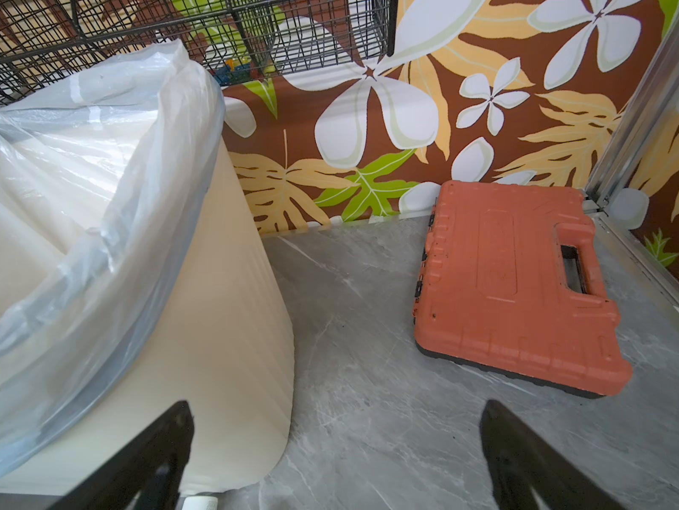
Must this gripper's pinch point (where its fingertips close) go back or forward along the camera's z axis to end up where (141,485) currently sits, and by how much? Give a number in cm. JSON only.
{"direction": "back", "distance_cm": 2.3}

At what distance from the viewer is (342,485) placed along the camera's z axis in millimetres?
282

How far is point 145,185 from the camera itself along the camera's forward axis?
108mm

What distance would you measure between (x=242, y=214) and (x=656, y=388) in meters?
0.434

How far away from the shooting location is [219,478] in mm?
235

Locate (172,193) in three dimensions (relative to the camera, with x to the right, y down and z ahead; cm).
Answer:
(-6.8, -2.4, 11.5)

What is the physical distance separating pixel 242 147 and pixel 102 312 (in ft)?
1.335

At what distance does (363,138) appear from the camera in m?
0.442

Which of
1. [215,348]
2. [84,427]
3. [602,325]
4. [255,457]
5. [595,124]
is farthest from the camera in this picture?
[595,124]

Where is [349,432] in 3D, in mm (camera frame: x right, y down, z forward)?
(11, 178, 310)

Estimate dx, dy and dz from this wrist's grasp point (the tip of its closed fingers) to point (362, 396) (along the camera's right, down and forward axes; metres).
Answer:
(0.028, 0.102, 0.237)

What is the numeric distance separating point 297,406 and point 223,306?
0.211m

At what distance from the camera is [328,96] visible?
40.0cm

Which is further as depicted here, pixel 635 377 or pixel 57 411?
pixel 635 377

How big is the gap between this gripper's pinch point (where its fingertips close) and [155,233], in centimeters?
8.9

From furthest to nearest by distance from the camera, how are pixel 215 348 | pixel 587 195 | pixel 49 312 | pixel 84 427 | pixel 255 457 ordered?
pixel 587 195 > pixel 255 457 > pixel 215 348 > pixel 84 427 > pixel 49 312

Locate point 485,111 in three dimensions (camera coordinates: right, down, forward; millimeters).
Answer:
(212, -195, 421)

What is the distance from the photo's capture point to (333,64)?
37.1cm

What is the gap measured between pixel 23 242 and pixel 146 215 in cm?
26.2

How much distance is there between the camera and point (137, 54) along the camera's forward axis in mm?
205

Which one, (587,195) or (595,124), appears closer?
(595,124)

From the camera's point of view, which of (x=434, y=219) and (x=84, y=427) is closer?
(x=84, y=427)

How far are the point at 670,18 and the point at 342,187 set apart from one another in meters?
0.449

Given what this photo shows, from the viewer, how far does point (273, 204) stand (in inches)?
20.63

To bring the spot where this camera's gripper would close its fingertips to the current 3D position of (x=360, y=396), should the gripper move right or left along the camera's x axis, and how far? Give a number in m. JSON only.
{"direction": "right", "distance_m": 0.025}

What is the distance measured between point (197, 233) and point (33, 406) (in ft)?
0.282

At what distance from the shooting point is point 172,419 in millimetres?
86
